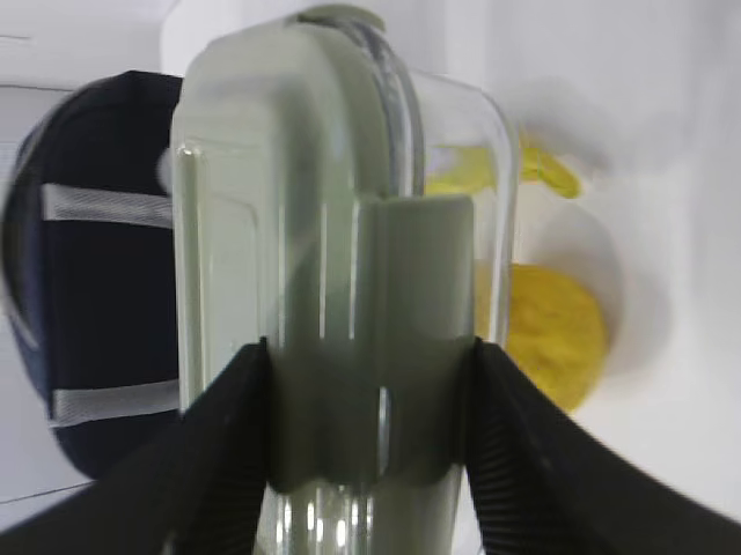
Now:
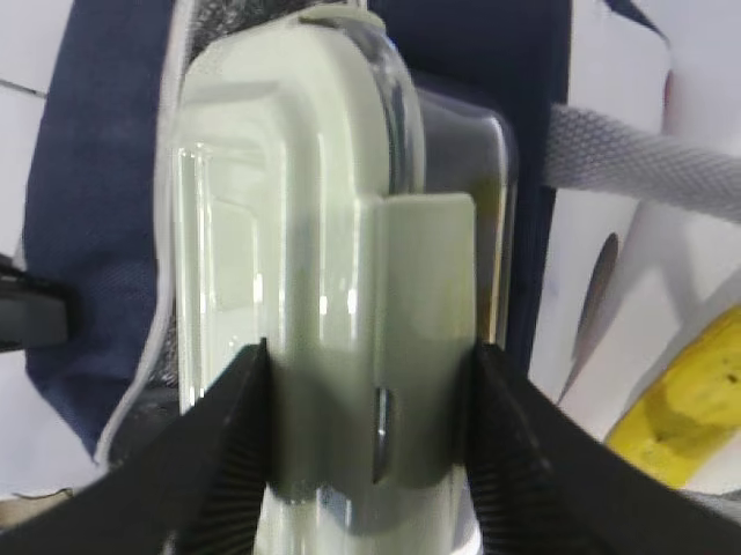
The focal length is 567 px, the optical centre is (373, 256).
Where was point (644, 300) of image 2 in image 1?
hidden
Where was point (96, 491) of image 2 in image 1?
on the gripper
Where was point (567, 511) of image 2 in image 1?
on the gripper
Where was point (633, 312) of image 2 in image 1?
hidden
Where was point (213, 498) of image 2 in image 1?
on the gripper
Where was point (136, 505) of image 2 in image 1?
on the gripper
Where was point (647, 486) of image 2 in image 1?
on the gripper
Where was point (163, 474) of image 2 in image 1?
on the gripper
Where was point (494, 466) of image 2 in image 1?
on the gripper
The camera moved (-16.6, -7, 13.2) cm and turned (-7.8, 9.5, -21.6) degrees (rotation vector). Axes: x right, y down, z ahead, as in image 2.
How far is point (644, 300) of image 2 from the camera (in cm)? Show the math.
In image 1: hidden, so can't triangulate
Depth ≈ 24.7 cm
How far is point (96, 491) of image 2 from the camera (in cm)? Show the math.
In image 1: it moves with the camera, so can't triangulate
Depth ≈ 6.8 cm
